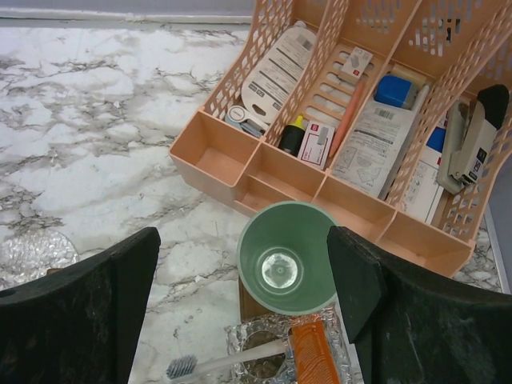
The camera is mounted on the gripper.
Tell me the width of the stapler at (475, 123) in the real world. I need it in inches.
2.3 in
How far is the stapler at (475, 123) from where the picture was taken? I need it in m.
0.386 m
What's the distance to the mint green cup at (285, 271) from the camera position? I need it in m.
0.362 m
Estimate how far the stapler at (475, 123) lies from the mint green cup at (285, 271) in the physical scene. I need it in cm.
29.8 cm
